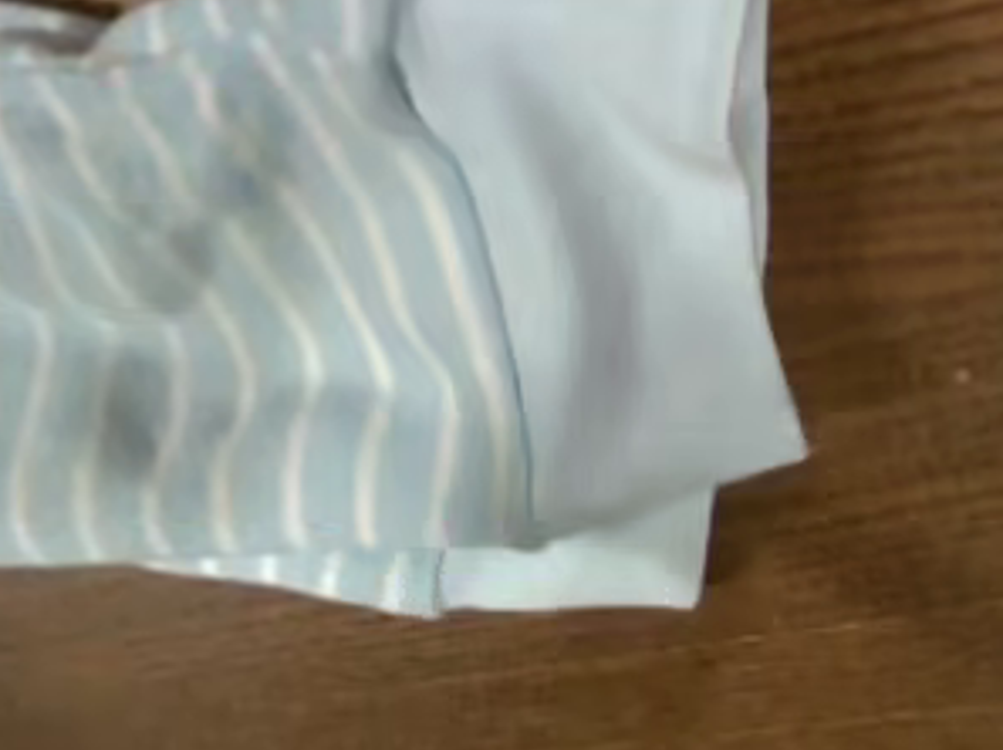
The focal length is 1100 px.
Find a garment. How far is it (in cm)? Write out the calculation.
Position in the image: (238, 285)
Edge pixels: (140, 8), (140, 562)
Size in pixels = 562 - 8 = 554 px
Actual size ≈ 8.1 cm
Distance from the camera = focal length × actual size / size in pixels = 1100 × 8.1 / 554 = 16.1 cm
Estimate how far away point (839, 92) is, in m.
0.13
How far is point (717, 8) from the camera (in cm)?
12.0
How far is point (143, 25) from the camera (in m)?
0.15
